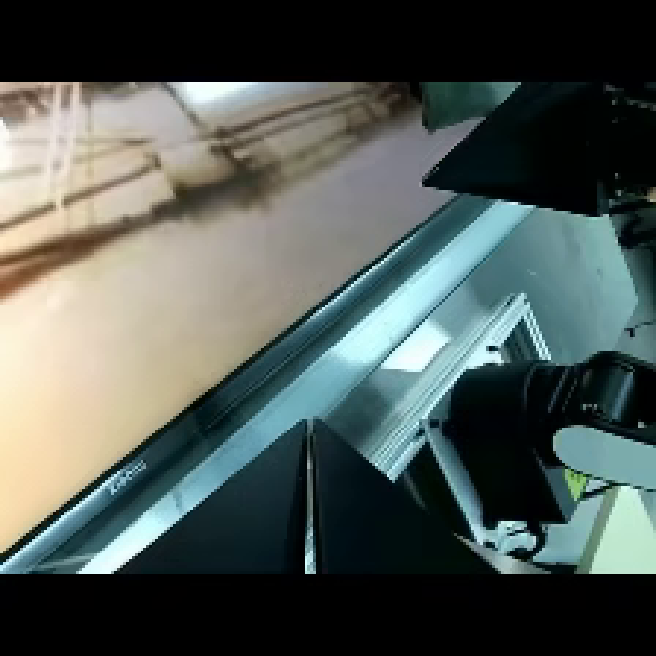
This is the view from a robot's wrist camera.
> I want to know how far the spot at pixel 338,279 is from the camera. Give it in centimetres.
58.2 cm
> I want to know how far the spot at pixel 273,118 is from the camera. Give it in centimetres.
54.5 cm
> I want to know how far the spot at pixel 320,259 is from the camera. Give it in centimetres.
57.0 cm
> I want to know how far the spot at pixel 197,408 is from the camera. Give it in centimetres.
46.1 cm
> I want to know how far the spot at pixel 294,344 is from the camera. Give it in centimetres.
53.5 cm
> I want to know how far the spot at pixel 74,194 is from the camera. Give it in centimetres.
41.4 cm
